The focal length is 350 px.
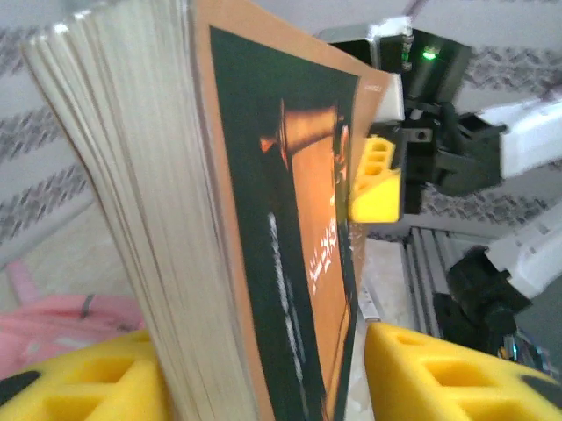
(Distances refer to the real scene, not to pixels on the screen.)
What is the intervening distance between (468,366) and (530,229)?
427 millimetres

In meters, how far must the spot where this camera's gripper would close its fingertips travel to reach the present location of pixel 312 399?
0.026

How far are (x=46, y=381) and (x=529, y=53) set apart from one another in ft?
2.399

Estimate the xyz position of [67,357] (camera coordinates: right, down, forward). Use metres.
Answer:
(-0.043, 0.030, 0.071)

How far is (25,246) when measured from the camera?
0.659 meters

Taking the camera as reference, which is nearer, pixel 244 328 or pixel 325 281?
pixel 244 328

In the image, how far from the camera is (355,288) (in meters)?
0.189

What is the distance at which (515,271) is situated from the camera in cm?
39.8

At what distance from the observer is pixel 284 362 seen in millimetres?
84

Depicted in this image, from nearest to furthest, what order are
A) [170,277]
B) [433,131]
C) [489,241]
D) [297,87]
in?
1. [170,277]
2. [297,87]
3. [433,131]
4. [489,241]

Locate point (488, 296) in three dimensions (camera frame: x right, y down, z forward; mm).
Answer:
(257, 101, 412)

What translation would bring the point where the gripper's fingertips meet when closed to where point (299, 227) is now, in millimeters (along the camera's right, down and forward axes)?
(6, -30, 5)

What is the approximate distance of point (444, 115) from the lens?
0.298 m

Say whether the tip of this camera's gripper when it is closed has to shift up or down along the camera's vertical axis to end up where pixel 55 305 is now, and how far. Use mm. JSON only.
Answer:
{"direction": "down", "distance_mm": 98}

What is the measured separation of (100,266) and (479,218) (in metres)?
0.762

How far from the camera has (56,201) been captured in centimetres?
72.3

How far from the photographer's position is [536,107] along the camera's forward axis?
31.8 centimetres

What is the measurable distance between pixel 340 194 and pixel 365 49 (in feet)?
0.373

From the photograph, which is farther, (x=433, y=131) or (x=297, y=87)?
(x=433, y=131)

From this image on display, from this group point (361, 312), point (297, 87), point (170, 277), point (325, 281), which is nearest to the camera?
point (170, 277)

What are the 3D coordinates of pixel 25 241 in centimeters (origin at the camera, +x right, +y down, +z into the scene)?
(-48.3, 5.5, 66.2)

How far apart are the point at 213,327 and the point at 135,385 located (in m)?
0.017

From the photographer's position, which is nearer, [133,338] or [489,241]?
[133,338]

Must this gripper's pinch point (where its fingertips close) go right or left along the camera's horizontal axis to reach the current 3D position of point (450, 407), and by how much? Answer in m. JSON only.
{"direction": "right", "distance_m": 0.027}

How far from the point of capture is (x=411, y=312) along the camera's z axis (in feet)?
1.833

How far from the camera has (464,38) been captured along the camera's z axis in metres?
0.564

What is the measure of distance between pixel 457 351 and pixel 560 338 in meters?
0.622
